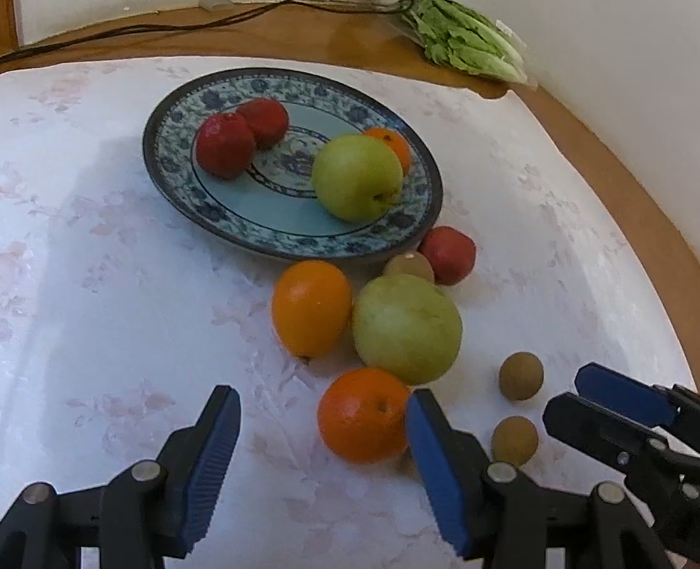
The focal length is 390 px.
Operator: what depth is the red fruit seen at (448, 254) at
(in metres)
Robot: 0.188 metres
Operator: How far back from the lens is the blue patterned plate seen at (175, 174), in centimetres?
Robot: 17.8 centimetres
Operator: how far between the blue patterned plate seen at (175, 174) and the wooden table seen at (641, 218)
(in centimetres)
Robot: 56.6 centimetres
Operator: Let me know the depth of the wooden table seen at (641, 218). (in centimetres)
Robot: 43.2 centimetres
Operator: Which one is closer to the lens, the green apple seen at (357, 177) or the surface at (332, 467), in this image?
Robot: the surface at (332, 467)
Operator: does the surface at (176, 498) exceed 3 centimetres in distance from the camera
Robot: yep
